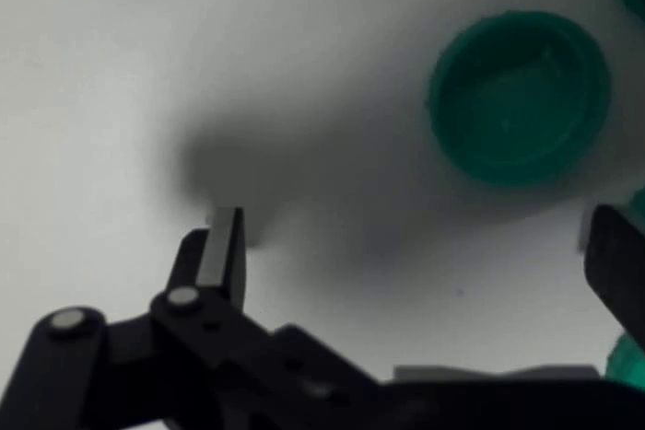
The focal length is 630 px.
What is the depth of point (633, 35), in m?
0.148
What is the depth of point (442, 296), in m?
0.170
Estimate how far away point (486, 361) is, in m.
0.176
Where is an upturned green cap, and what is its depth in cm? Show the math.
Pixel: (520, 98)
Edge pixels: (427, 99), (610, 99)
Size in the image = 610 - 427 = 183 px
Real size: about 4.2 cm
Depth = focal length * real size / size in the image = 630 * 4.2 / 183 = 14.5 cm
